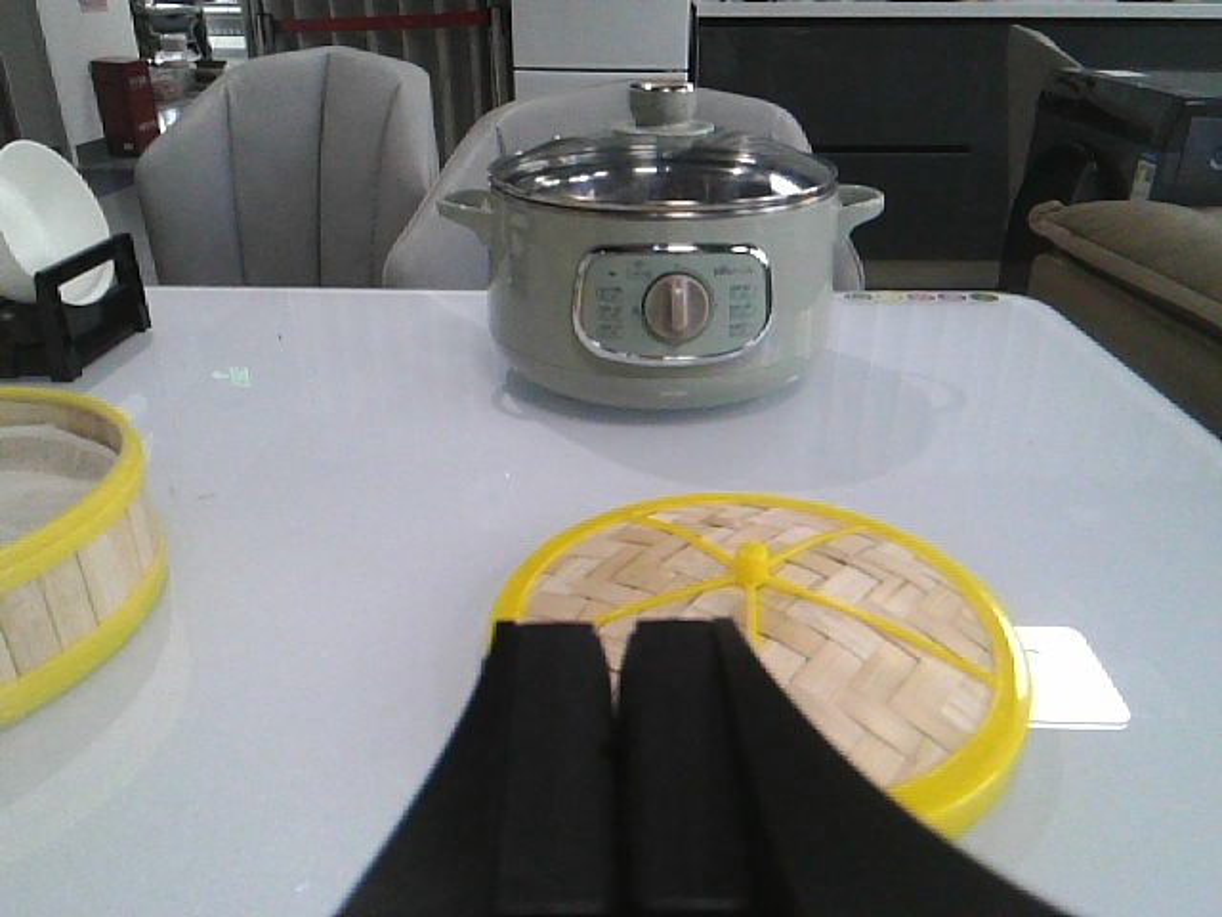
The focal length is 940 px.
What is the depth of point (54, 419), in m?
0.495
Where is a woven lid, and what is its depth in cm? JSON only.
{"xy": [888, 644], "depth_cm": 35.9}
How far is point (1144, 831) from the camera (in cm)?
32.1
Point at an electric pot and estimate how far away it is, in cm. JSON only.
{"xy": [663, 247], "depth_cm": 55.1}
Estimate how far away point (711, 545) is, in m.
0.415
